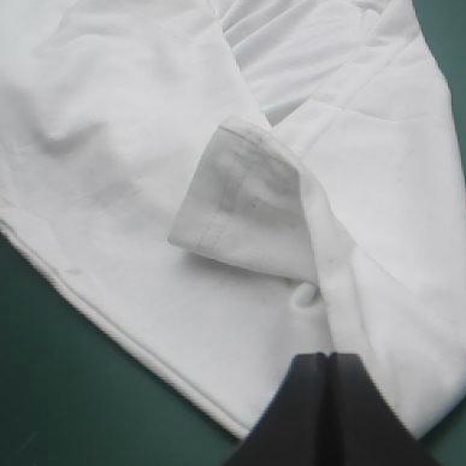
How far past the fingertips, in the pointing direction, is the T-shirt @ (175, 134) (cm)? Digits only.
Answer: 20.1
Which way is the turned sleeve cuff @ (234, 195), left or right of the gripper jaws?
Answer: left
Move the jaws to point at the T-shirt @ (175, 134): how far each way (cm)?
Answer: left: 7.4, then up: 1.6
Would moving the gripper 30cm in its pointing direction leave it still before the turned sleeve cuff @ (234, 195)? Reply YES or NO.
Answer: NO
